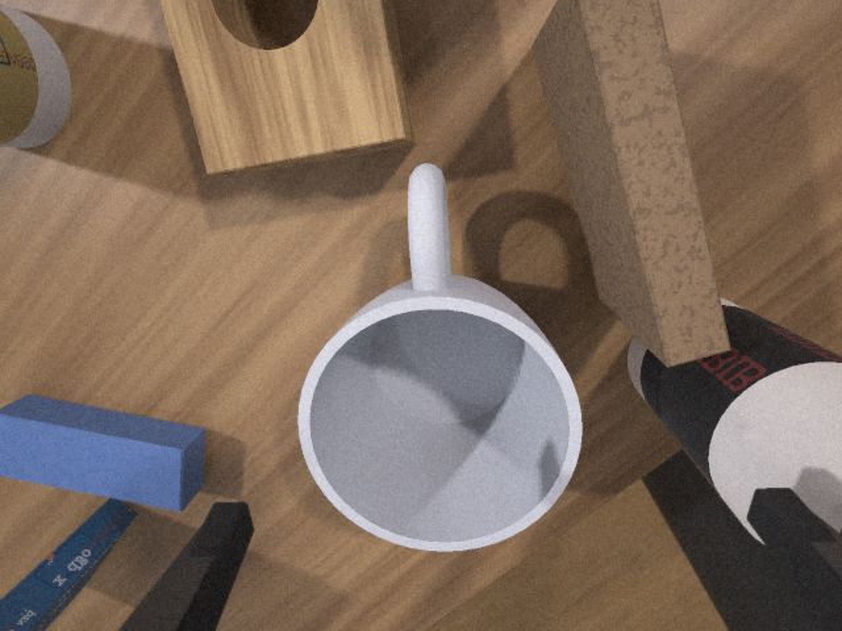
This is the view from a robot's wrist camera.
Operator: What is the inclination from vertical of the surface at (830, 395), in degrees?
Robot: 26°
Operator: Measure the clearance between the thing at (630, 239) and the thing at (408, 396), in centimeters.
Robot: 2.3 cm
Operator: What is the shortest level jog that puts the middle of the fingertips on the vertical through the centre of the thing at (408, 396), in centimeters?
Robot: 1.7 cm
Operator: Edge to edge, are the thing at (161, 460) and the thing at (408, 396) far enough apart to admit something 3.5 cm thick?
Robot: yes
